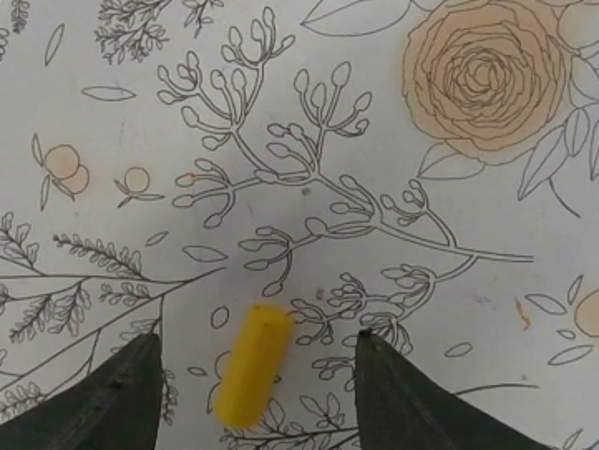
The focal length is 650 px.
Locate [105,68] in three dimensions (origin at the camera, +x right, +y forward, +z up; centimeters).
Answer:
(-4.9, 16.5, 3.9)

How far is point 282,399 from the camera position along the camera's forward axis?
0.558 feet

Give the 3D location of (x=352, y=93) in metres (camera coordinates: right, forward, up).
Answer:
(0.013, 0.162, 0.032)

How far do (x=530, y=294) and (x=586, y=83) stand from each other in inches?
2.04

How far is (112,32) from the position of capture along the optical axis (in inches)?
6.46

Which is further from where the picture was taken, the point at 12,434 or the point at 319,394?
the point at 319,394

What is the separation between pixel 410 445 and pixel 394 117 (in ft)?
0.300

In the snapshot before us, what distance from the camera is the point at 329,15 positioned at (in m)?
0.161

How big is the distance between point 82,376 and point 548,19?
0.148 m

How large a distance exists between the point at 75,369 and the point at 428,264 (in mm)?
98

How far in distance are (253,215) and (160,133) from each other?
31mm

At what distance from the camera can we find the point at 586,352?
16.4 cm

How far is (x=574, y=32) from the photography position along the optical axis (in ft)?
0.518

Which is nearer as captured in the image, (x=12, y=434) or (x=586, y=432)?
(x=12, y=434)

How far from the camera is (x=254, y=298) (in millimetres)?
168

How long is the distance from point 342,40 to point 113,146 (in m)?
0.063

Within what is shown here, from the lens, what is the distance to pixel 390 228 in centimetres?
16.5

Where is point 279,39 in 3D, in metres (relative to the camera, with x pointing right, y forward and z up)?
(-0.005, 0.162, 0.045)

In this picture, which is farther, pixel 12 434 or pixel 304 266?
pixel 304 266

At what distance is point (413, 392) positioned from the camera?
0.347 feet

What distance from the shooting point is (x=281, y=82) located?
6.41 inches
